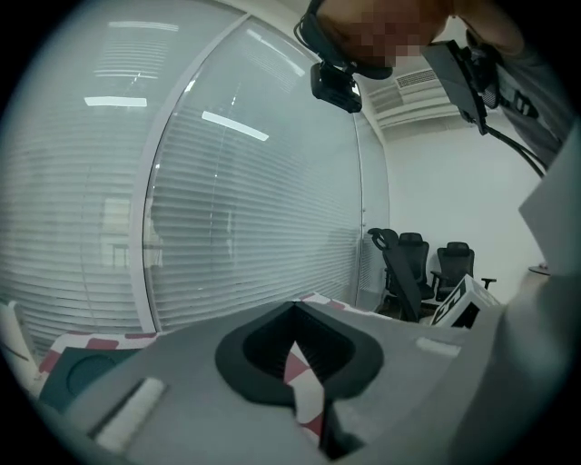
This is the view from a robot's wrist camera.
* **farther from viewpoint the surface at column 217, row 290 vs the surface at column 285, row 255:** the surface at column 285, row 255
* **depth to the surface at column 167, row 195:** 23.6 cm
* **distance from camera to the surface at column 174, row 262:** 25.2 cm
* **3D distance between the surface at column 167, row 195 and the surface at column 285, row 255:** 37.4 cm
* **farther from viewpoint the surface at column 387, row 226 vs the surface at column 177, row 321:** the surface at column 387, row 226
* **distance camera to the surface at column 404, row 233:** 147.5 cm
